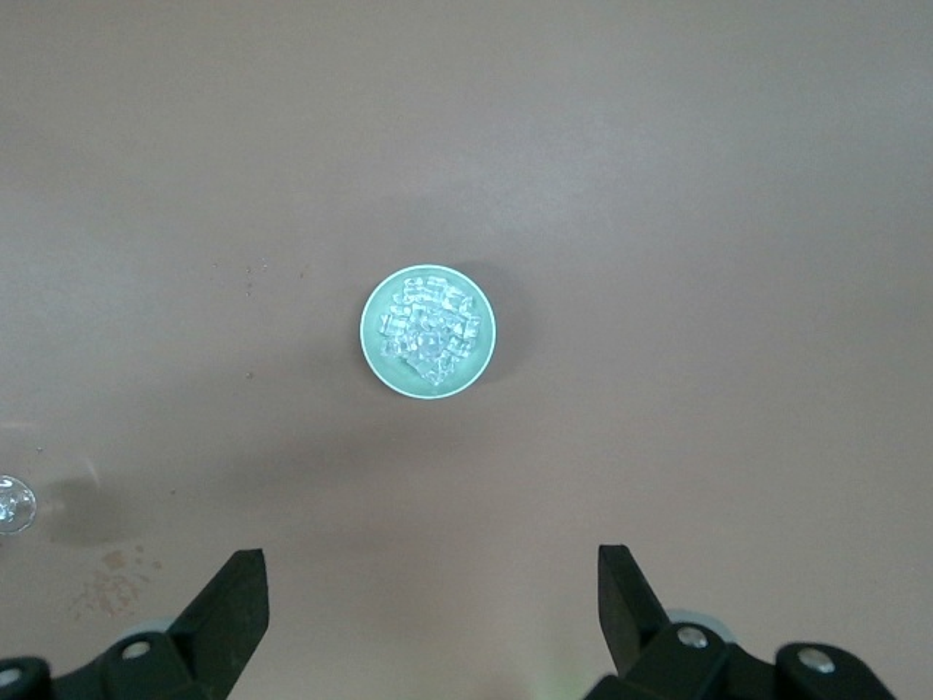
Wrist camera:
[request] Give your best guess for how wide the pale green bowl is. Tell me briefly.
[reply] About 134mm.
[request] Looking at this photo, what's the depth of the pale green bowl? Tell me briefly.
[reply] Roughly 583mm.
